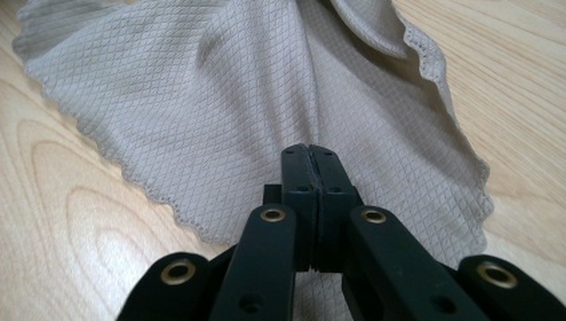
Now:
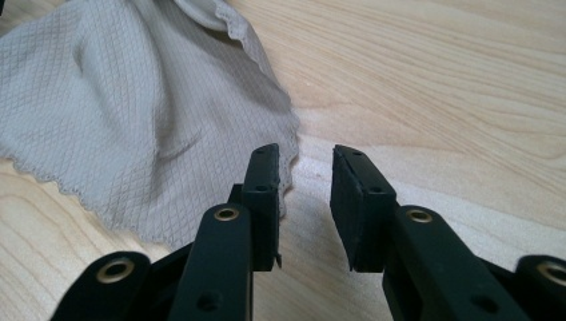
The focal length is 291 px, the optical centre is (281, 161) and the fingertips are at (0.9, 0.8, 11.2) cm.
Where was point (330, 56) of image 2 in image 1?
[516, 124]
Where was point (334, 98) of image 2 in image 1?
[525, 186]
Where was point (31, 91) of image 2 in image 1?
[144, 76]
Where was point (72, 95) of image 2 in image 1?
[190, 92]
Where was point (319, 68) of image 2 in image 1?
[503, 138]
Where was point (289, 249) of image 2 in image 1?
out of view
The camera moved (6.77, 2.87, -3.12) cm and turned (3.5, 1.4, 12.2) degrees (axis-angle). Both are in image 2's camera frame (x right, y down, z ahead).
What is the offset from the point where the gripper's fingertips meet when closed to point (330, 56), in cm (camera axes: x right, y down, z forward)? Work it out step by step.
Match in image 1: (516, 124)
Lens distortion: small
With the camera's turn undone = (516, 124) rotated by (-3.5, -1.4, -12.2) degrees = (491, 96)
Disparity in x = 491 - 330 = 161 px
Pixels from centre = 491 - 281 = 210 px
Depth = (focal length * move right - pixels from centre * move ahead) / disparity = (291 * 6.77 - 210 * (-3.12)) / 161 = (1970.07 - (-655.2)) / 161 = 2625.27 / 161 = 16.3 cm
Right of the camera = (x - centre x) * depth / focal length = (330 - 281) * 16.3 / 291 = 2.7 cm
Down from the camera = (y - centre y) * depth / focal length = (56 - 161) * 16.3 / 291 = -5.9 cm
Offset = (right, down, depth) - fingertips = (2.7, -5.9, 16.3) - (0.9, 0.8, 11.2) = (1.8, -6.7, 5.1) cm
Between the fingers? no
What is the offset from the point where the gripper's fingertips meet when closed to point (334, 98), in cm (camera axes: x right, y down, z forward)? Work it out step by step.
Match in image 1: (525, 186)
Lens distortion: small
With the camera's turn undone = (525, 186) rotated by (-3.5, -1.4, -12.2) degrees = (515, 153)
Disparity in x = 515 - 334 = 181 px
Pixels from centre = 515 - 281 = 234 px
Depth = (focal length * move right - pixels from centre * move ahead) / disparity = (291 * 6.77 - 234 * (-3.12)) / 181 = (1970.07 - (-730.08)) / 181 = 2700.15 / 181 = 14.9 cm
Right of the camera = (x - centre x) * depth / focal length = (334 - 281) * 14.9 / 291 = 2.7 cm
Down from the camera = (y - centre y) * depth / focal length = (98 - 161) * 14.9 / 291 = -3.2 cm
Offset = (right, down, depth) - fingertips = (2.7, -3.2, 14.9) - (0.9, 0.8, 11.2) = (1.8, -4.0, 3.7) cm
Between the fingers? no
